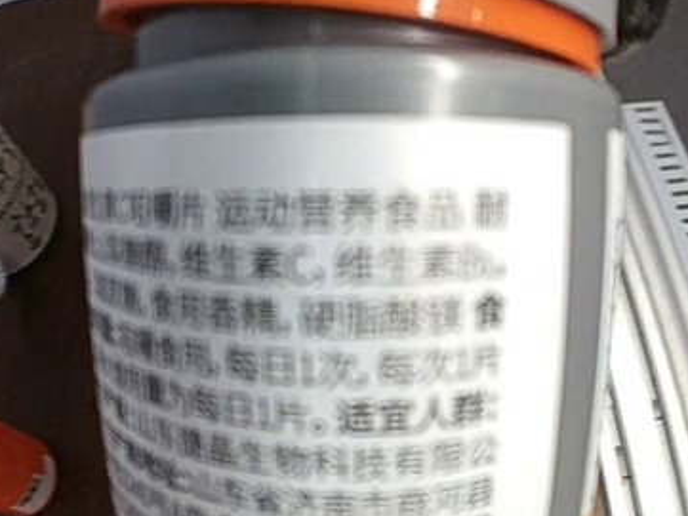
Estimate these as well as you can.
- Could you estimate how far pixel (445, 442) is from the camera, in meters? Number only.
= 0.041
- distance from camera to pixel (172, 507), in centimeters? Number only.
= 4.7
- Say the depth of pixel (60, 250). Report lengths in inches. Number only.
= 17.2
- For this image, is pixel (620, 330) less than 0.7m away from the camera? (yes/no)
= Yes.
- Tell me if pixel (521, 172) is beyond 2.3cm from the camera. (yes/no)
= Yes.
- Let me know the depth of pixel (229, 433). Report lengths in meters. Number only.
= 0.043
